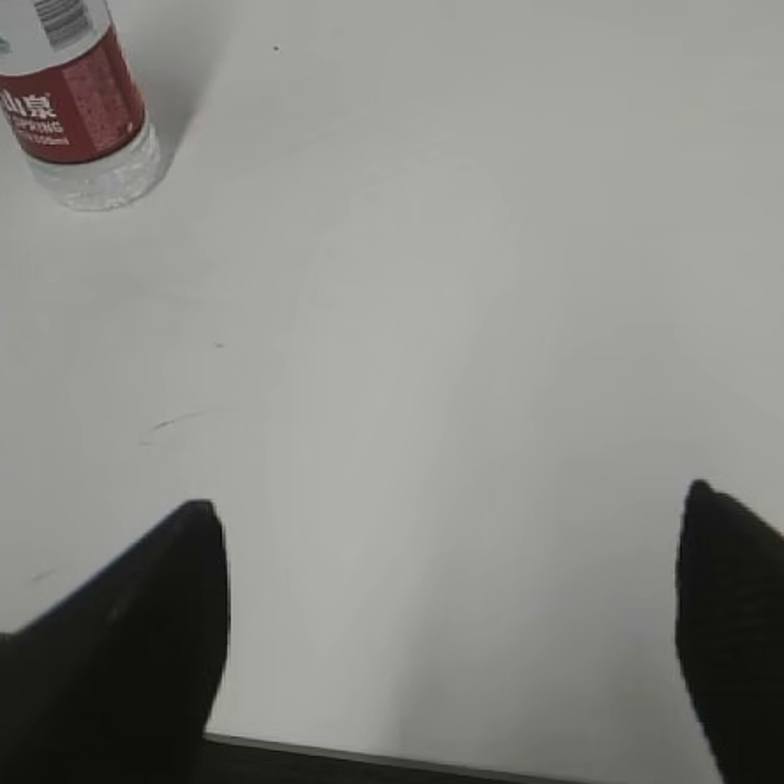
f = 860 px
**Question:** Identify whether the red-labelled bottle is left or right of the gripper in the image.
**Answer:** left

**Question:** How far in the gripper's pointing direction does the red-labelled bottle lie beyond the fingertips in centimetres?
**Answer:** 30.1

